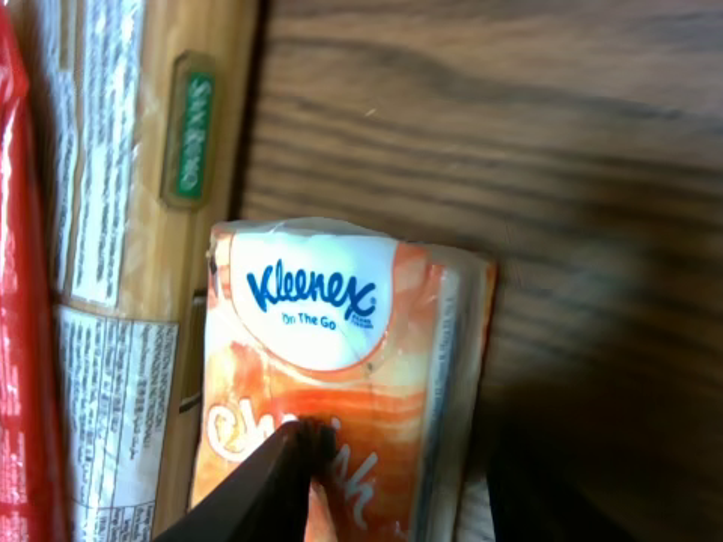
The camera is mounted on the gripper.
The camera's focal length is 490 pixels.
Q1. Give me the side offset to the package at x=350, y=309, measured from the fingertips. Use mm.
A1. 9 millimetres left to line up with the package at x=350, y=309.

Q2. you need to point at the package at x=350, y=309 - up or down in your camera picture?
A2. Up in the wrist-cam view.

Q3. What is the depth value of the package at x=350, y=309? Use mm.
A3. 82 millimetres, roughly.

